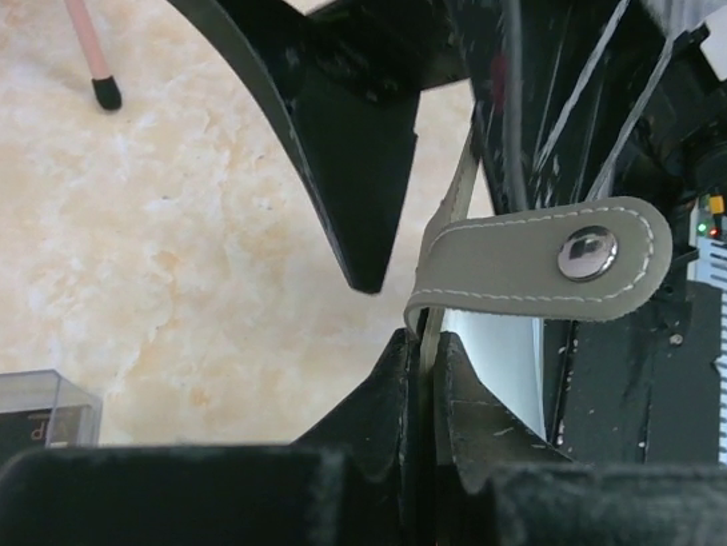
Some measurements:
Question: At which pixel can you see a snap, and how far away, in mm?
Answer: <586, 252>, 85 millimetres

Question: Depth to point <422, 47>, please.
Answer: around 186 millimetres

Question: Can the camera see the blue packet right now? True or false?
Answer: false

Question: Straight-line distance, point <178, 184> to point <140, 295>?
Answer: around 101 millimetres

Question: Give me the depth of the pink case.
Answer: not in the image

